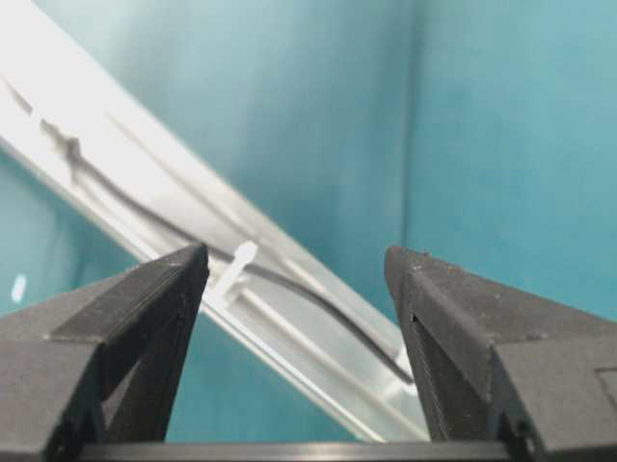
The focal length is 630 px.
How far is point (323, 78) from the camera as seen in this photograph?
0.437m

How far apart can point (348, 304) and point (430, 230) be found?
0.292 feet

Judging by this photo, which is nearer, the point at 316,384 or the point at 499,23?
the point at 316,384

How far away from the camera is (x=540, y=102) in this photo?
1.573ft

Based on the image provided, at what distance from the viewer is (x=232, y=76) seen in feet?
1.374

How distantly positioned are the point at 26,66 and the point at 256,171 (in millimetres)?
147

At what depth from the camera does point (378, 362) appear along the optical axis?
0.370 metres

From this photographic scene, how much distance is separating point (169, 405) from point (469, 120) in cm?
38.3

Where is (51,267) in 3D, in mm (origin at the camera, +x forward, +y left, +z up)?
(353, 143, -15)

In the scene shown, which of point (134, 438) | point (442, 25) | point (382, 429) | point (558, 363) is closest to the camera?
point (558, 363)

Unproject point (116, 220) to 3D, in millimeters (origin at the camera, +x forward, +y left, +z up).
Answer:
(342, 103, 10)

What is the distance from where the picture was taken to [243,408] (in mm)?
358

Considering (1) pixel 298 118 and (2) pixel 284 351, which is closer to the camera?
(2) pixel 284 351

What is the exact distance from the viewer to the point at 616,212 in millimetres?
468

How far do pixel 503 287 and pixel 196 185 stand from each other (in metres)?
0.268

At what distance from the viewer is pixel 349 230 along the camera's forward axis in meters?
0.410

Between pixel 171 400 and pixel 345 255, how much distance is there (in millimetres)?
281

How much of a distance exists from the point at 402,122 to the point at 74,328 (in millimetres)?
375

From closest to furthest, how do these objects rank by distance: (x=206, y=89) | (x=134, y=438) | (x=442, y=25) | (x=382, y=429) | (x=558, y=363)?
1. (x=558, y=363)
2. (x=134, y=438)
3. (x=382, y=429)
4. (x=206, y=89)
5. (x=442, y=25)

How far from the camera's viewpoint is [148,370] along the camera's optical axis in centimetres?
12.6

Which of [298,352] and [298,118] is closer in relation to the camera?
[298,352]

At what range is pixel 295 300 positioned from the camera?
368mm

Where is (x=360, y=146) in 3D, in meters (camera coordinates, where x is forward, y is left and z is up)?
(0.429, -0.038, 0.064)
